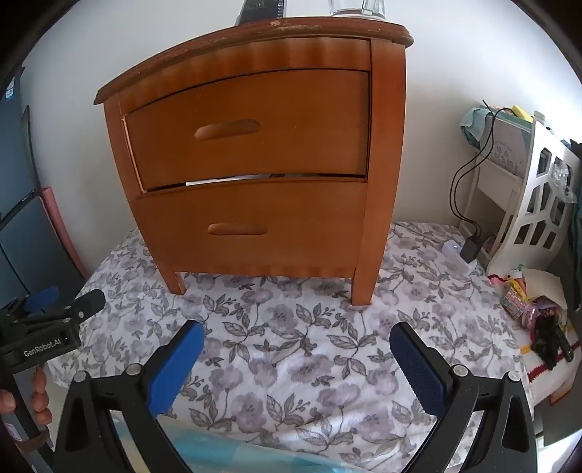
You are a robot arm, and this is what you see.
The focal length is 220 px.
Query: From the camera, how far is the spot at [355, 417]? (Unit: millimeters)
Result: ~278 millimeters
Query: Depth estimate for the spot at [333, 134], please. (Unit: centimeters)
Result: ~26.0 centimeters
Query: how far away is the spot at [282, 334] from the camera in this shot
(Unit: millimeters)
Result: ~413 millimeters
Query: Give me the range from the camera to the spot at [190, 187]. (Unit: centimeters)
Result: ~31.1 centimeters
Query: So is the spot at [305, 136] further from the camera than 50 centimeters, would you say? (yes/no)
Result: no
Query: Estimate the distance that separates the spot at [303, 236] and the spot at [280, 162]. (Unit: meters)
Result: ~0.119 meters
